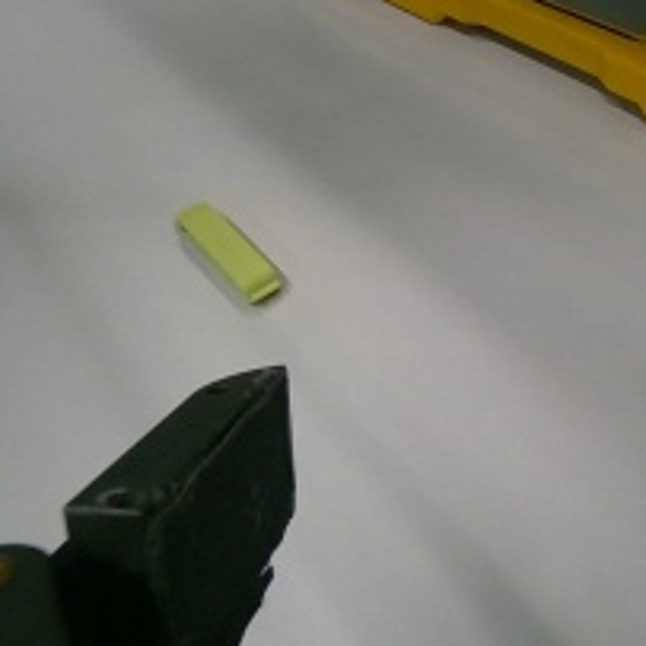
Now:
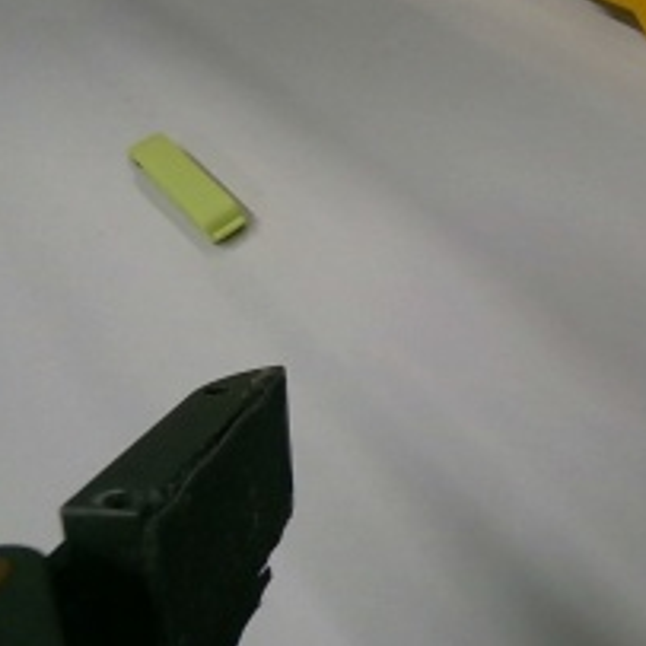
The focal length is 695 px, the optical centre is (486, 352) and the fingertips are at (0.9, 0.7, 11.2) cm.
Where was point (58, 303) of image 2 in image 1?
[104, 352]
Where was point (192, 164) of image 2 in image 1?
[233, 231]
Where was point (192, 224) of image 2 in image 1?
[231, 285]
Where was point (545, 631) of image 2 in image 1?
[544, 644]
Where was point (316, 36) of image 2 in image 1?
[351, 116]
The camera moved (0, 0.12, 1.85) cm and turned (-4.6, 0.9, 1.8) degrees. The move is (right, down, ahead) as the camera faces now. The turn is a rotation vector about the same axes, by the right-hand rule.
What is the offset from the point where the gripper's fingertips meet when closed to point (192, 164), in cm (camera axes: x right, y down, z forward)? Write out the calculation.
Match in image 1: (233, 231)
Lens distortion: small, but the shift is too small to rely on once the turn is undone
Depth by eye ≈ 23.2 cm
Right of the camera = (x - centre x) · depth / focal length = (192 - 486) · 23.2 / 695 = -9.8 cm
Down from the camera = (y - centre y) · depth / focal length = (164 - 352) · 23.2 / 695 = -6.3 cm
Offset = (right, down, depth) - fingertips = (-9.8, -6.3, 23.2) - (0.9, 0.7, 11.2) = (-10.7, -7.0, 12.0) cm
Between the fingers? no
